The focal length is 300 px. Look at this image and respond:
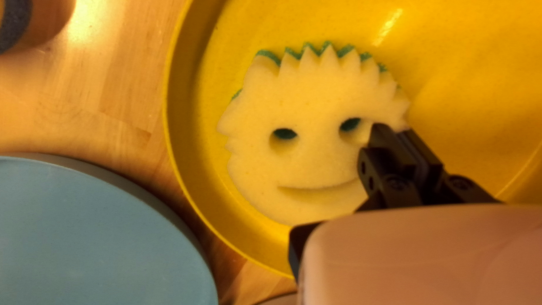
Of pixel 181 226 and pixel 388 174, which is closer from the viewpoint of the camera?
pixel 388 174

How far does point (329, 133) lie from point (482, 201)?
7.1cm

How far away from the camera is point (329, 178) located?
0.165 metres

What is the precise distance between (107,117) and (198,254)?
111 mm

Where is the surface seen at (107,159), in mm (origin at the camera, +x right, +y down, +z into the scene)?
(-110, 6, 206)

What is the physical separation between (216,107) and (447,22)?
137 millimetres

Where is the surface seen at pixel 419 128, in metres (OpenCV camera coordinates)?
(0.096, -0.014, 0.190)

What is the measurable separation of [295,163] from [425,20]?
0.340 ft

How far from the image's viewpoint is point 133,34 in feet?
0.552

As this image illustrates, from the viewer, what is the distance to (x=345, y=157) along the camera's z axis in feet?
0.520

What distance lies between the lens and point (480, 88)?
0.178 m

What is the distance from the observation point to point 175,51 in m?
0.148

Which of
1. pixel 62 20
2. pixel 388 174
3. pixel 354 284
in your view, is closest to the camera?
pixel 354 284

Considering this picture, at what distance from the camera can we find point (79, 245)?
241 mm

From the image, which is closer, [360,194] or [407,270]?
[407,270]

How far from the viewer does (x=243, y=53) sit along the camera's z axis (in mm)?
169

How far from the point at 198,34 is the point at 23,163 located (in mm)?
156

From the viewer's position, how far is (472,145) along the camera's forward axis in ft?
0.639

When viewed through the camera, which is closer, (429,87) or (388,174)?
(388,174)

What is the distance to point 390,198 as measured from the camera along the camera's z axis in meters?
0.104

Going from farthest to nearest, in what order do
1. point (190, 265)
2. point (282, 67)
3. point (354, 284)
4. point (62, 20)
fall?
1. point (190, 265)
2. point (62, 20)
3. point (282, 67)
4. point (354, 284)

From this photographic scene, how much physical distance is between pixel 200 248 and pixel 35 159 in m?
0.121

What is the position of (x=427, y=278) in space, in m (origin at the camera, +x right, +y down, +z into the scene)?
(0.033, 0.026, 0.062)
